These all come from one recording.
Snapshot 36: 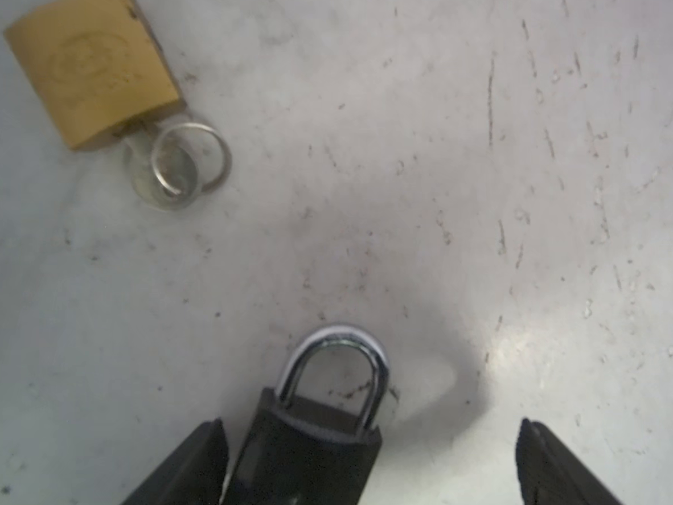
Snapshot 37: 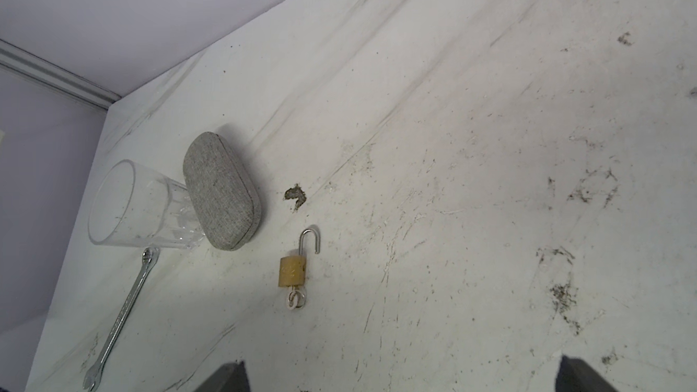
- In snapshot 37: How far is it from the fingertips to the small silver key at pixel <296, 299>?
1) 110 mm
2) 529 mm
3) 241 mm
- 3
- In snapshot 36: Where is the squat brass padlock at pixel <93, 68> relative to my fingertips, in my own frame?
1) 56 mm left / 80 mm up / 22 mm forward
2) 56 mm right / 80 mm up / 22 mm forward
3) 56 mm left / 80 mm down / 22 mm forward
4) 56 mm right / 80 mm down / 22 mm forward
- 1
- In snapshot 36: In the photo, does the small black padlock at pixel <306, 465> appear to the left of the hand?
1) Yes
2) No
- 1
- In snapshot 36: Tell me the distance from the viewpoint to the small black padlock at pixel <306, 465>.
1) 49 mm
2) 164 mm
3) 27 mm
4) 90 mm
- 4
